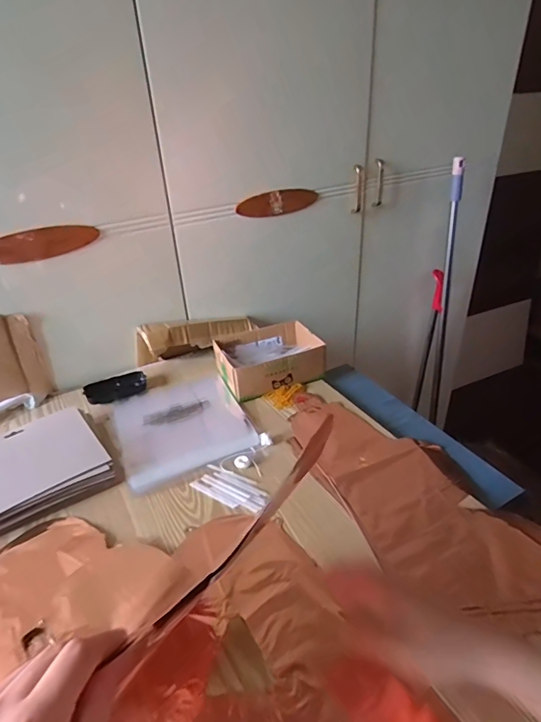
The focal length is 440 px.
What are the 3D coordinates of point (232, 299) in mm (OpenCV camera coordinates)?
(-94, -151, 1078)

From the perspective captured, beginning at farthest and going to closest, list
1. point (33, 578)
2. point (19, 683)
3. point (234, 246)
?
point (234, 246)
point (33, 578)
point (19, 683)

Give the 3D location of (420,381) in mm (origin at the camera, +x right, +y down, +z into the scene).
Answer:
(490, 68, 1426)

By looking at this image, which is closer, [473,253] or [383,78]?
[383,78]

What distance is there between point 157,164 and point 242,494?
59.2 centimetres

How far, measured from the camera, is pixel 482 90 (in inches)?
44.20

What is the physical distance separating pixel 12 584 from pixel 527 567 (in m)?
0.600

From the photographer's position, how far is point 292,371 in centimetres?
81.0

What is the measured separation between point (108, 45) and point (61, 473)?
25.35 inches

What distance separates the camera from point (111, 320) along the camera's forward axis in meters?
0.848

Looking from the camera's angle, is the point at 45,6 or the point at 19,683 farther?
the point at 45,6

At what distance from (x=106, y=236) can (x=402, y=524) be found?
68.1 centimetres

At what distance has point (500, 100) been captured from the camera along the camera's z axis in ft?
3.706

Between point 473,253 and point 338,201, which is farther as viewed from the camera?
point 473,253

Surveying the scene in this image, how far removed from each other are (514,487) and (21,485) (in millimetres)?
695

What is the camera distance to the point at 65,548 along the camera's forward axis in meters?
0.543

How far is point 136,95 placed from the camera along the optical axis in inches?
28.36

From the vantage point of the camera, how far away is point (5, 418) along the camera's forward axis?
2.565 feet

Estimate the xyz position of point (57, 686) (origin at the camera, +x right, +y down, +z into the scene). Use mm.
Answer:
(-101, 154, 207)

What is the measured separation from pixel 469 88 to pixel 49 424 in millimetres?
1254

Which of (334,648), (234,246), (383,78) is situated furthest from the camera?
(383,78)

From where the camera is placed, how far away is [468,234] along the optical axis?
139.9cm

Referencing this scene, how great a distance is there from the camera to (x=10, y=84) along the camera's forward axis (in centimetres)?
64.4
